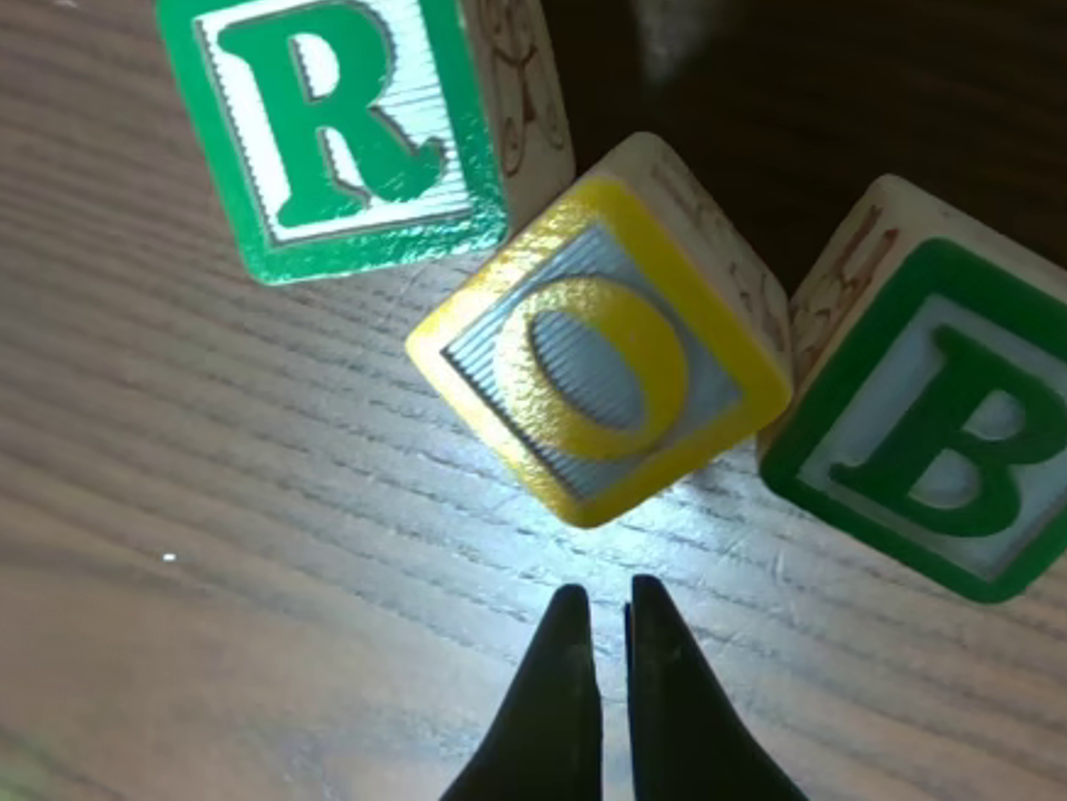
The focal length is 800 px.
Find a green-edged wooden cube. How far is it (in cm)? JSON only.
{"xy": [360, 47], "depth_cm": 7.1}
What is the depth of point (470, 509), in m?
0.126
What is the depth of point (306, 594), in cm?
14.1
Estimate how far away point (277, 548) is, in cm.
13.8
